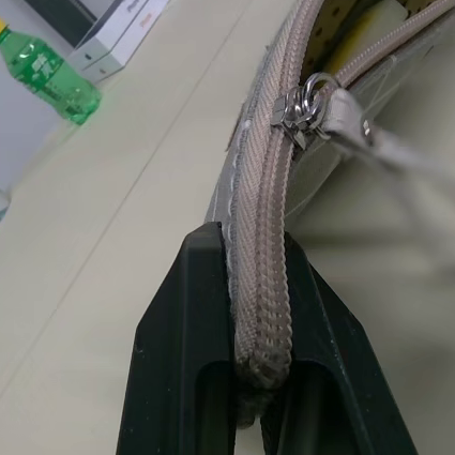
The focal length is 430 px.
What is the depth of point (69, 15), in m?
0.920
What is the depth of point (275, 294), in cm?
6.4
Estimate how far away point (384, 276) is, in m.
0.130
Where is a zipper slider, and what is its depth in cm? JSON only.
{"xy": [299, 111], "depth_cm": 7.6}
